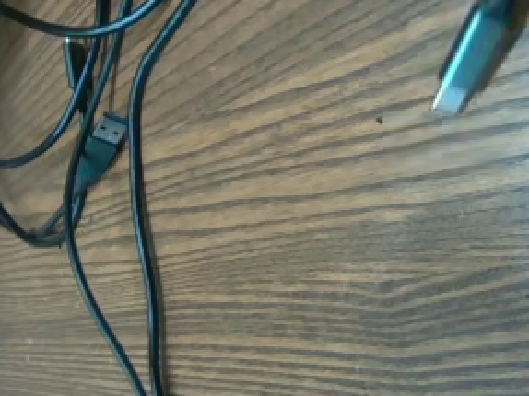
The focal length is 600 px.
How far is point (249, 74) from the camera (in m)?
0.22
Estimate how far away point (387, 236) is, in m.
0.18
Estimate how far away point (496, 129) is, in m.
0.16
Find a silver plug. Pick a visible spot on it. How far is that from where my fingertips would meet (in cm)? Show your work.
Where the fingertips would meet: pixel (259, 369), depth ≈ 9.5 cm
Silver plug: pixel (472, 58), depth ≈ 15.9 cm
Forward = object depth - fingertip depth = 15.9 - 9.5 = 6.4 cm
Right of the fingertips ≈ 5.7 cm
Down from the fingertips ≈ -5.9 cm
Straight-line distance = √(forward² + right² + down²) = √(6.4² + 5.7² + (-5.9)²) = 10.4 cm
